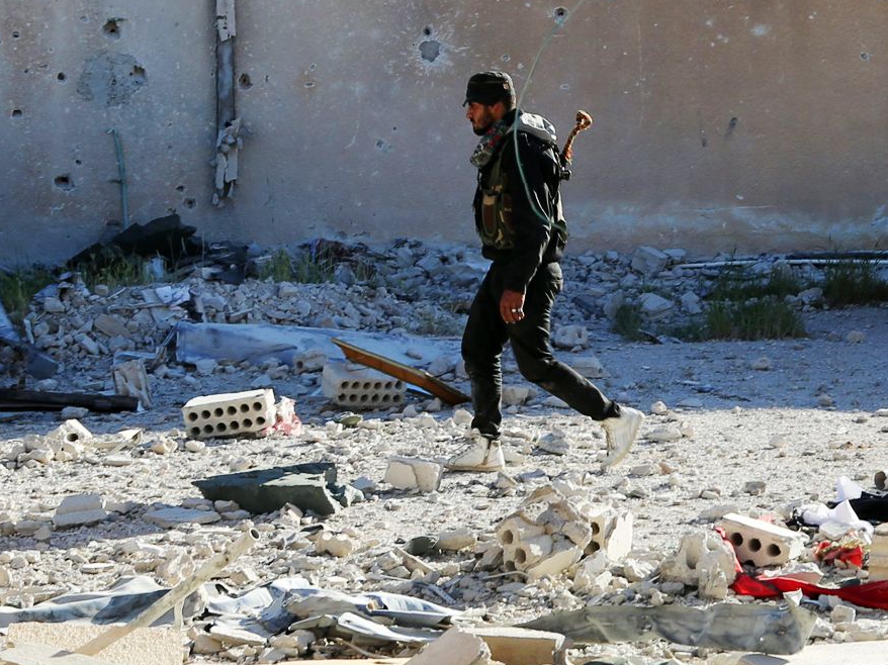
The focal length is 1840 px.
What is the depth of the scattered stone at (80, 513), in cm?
695.3
